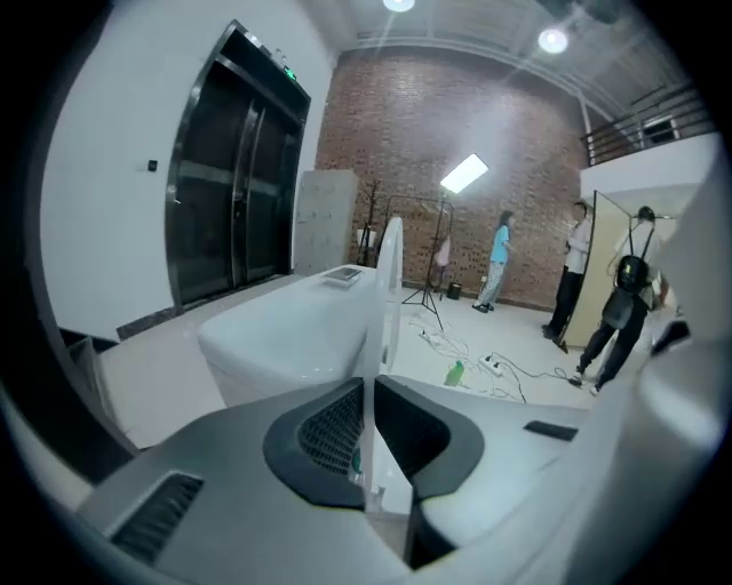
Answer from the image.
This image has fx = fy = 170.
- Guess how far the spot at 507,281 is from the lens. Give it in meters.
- Depth: 2.641 m.
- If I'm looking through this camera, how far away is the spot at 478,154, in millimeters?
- Roughly 2185 mm.
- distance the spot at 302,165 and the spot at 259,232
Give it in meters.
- Estimated: 1.378 m.
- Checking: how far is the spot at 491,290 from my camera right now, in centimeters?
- Somewhere near 218.4 cm.
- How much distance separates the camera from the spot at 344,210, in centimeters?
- It's roughly 254.3 cm from the lens.
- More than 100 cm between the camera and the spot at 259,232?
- yes
